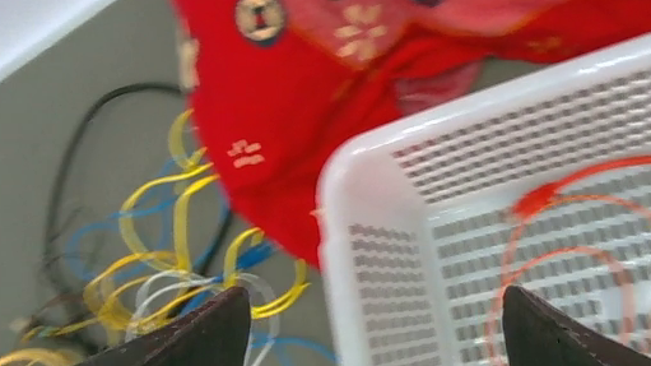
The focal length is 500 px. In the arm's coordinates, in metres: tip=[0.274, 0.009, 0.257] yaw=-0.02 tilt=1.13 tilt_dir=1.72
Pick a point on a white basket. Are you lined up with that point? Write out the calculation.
White basket: at (418, 193)
Spot straight below the gripper: (485, 327)
Offset right in the picture: about -0.039 m
Offset up in the picture: about 0.095 m
Picture right, in the arm's axes = (cos(yaw), sin(yaw)) = (cos(-0.02), sin(-0.02)) = (1.000, -0.020)
Picture up, in the arm's axes = (-sin(yaw), cos(yaw)) = (0.020, 1.000)
Move = offset right * picture right + offset up * picture up = -0.039 * (1.000, -0.020) + 0.095 * (0.020, 1.000) = (-0.037, 0.096) m
New position = tip + move = (0.274, 0.009) + (-0.037, 0.096) = (0.237, 0.105) m
Length of the move = sqrt((-0.037)^2 + 0.096^2) = 0.103 m
Lined up (within 0.02 m)? 0.103 >= 0.02, so no
